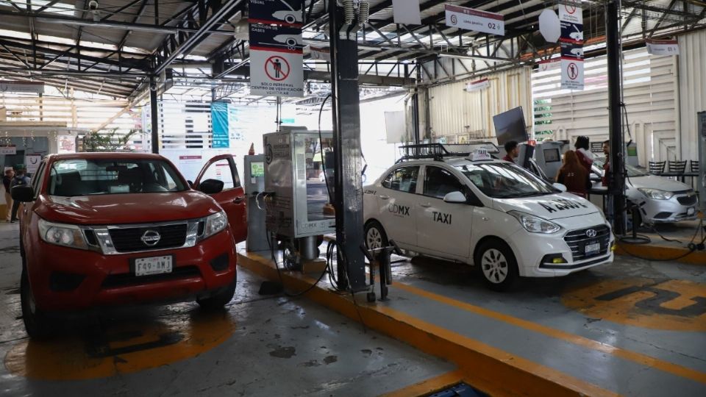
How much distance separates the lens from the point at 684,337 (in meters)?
4.48

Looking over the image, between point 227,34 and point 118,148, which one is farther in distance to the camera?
point 118,148

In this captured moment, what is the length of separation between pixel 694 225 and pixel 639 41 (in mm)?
6258

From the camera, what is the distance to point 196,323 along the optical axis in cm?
541

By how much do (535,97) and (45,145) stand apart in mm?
16640

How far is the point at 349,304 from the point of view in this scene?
548cm

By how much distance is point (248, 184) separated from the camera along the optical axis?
27.4 feet

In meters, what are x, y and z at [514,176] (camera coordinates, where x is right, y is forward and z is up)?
(2.11, 6.96, 0.29)

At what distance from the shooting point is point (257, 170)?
8477 mm

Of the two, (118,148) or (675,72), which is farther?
(118,148)

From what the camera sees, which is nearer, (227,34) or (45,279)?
(45,279)

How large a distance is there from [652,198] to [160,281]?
850 cm

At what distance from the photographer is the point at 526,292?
608 centimetres

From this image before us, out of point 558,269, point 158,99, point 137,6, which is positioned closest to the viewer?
point 558,269

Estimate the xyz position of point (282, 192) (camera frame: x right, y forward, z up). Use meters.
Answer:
(-0.92, 6.90, 0.08)

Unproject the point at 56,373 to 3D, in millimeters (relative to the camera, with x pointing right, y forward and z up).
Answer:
(-2339, 4211, -1380)

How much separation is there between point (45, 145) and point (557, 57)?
1704 centimetres

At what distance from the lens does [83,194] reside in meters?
5.25

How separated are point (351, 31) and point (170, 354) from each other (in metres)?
3.56

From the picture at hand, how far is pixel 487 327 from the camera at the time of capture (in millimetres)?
4727

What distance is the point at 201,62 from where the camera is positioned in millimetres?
17203

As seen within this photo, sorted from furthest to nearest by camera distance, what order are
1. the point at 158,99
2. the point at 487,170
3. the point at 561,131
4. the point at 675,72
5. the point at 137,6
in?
the point at 158,99, the point at 561,131, the point at 675,72, the point at 137,6, the point at 487,170

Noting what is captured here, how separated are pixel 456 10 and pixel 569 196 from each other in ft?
15.9
